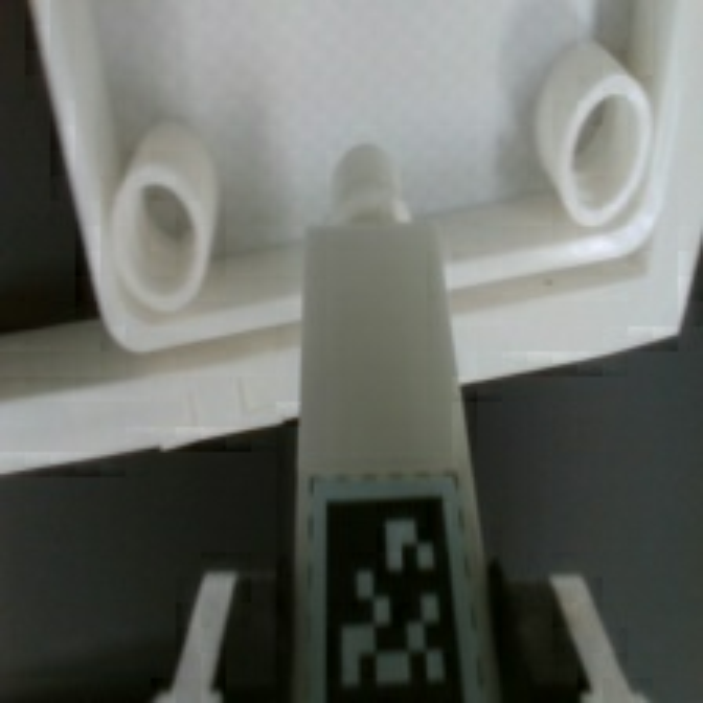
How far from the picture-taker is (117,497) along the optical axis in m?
0.242

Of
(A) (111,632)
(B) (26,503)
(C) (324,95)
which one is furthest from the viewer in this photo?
(A) (111,632)

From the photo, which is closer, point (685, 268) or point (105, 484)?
point (685, 268)

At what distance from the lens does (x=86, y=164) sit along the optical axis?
0.181 meters

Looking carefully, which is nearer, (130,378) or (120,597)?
(130,378)

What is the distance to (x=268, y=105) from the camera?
0.197 m

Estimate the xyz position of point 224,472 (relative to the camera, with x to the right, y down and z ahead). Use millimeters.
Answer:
(-65, 35, 244)

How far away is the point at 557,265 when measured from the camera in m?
0.211

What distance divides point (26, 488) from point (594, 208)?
26.5cm

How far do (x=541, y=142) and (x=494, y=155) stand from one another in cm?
1.9

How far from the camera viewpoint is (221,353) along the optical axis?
20.6 centimetres

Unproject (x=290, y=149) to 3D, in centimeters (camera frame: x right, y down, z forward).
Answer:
(-2.7, -4.5, 20.3)

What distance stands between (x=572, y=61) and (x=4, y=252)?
237 mm

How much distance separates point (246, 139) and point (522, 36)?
113mm

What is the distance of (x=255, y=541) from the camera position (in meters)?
0.258

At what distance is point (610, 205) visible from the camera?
201 mm

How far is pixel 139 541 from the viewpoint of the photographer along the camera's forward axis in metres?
0.251

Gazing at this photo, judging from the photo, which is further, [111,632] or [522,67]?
[111,632]

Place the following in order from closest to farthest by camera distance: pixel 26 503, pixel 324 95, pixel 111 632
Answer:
pixel 324 95 → pixel 26 503 → pixel 111 632

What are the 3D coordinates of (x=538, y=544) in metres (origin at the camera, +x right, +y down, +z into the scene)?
(0.100, 0.061, 0.273)

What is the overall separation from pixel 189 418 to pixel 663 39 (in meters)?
0.208

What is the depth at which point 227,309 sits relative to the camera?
7.91 inches

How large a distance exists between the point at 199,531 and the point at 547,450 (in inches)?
7.10
